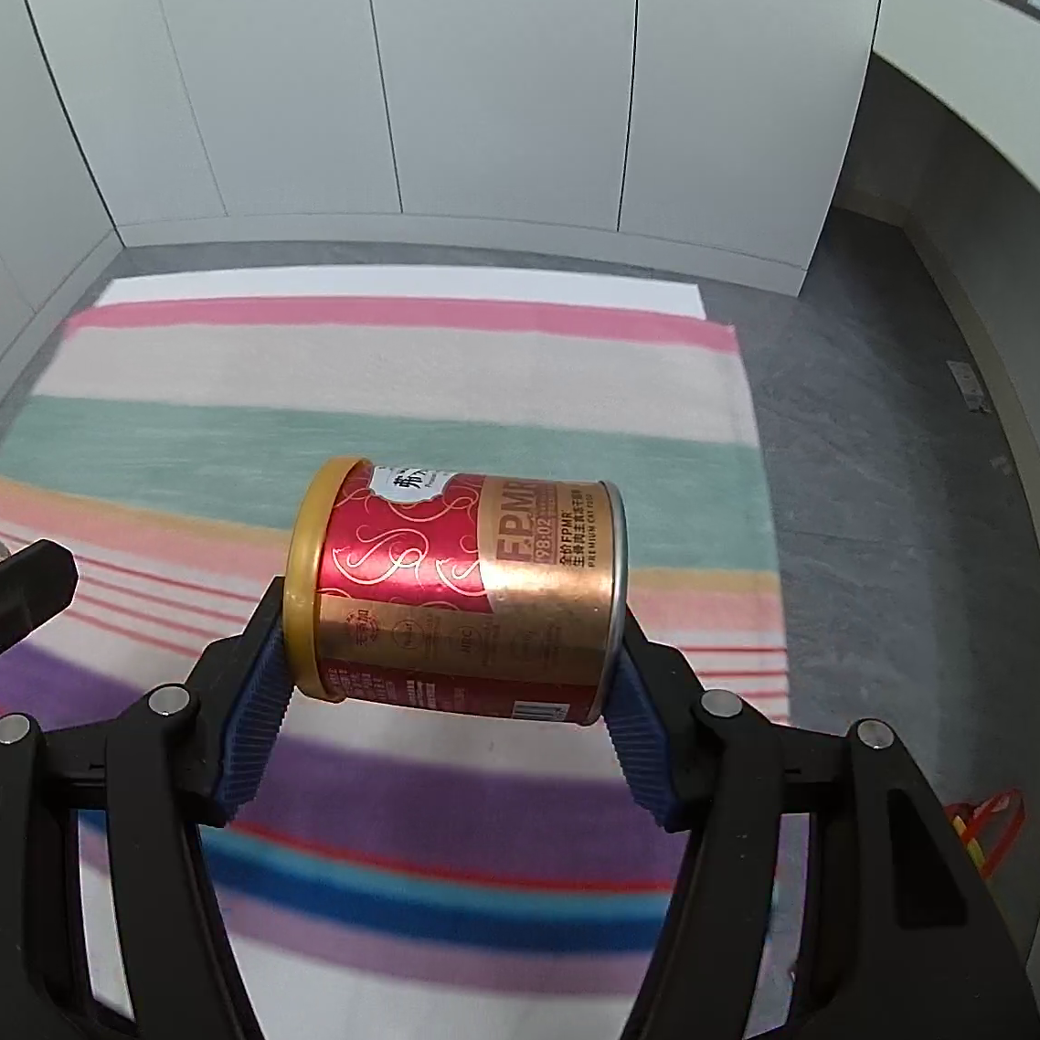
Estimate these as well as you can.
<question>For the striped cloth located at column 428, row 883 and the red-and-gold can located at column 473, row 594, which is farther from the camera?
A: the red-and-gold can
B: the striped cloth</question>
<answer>B</answer>
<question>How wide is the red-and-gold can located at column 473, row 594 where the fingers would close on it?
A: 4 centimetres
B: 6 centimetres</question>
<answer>B</answer>
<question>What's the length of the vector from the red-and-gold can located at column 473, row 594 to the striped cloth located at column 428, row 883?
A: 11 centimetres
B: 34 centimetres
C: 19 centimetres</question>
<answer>C</answer>
